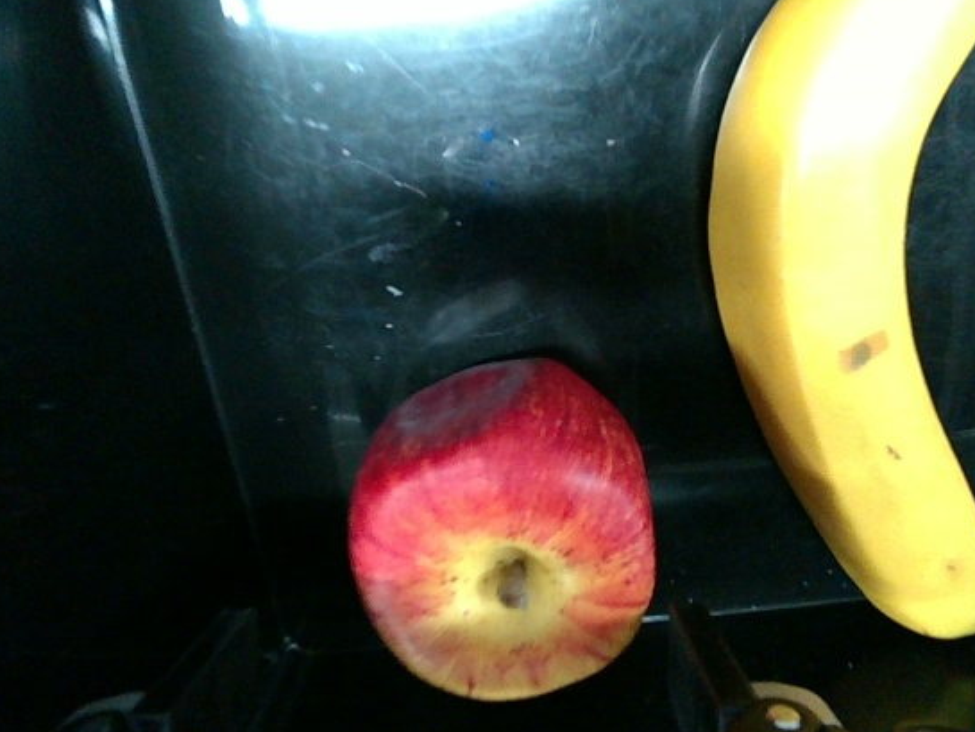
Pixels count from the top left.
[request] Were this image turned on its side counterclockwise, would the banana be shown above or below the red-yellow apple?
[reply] above
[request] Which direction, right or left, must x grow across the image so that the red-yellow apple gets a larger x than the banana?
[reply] left
